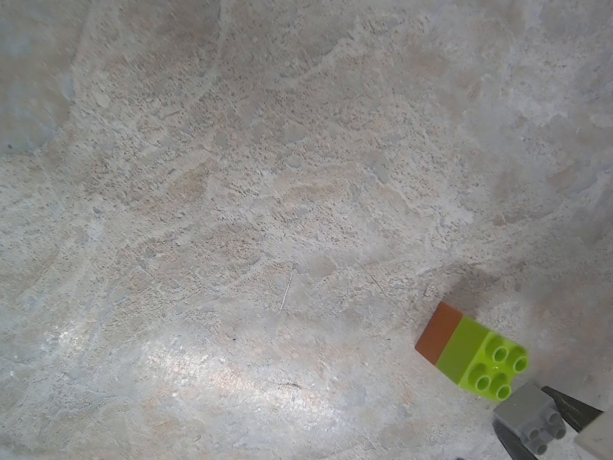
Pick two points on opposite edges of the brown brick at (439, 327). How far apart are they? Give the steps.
Actual size ≈ 3.1 cm
Opposite edges: (423, 356), (452, 307)
Apparent size = √((452 − 423)² + (356 − 307)²) = 57 px
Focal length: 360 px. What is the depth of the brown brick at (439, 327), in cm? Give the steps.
Depth = focal length × actual size ÷ apparent size = 360 × 3.1 ÷ 57 = 19.6 cm
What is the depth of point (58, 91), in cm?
13.9
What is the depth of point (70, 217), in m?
0.152
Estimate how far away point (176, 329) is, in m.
0.177
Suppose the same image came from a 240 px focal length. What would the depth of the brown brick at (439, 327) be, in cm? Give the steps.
Depth = focal length × actual size ÷ apparent size = 240 × 3.1 ÷ 57 = 13.1 cm
